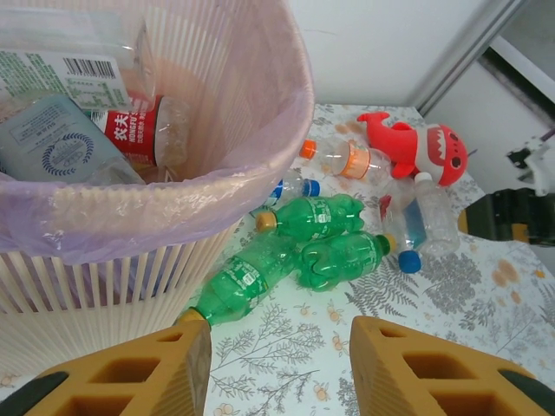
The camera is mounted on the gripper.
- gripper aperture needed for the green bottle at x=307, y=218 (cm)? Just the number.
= 5.5
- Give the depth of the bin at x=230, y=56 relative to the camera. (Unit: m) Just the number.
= 0.255
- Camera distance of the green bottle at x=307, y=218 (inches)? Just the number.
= 17.5
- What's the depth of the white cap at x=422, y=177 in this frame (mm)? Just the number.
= 628
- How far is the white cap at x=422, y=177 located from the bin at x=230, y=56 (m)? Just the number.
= 0.487
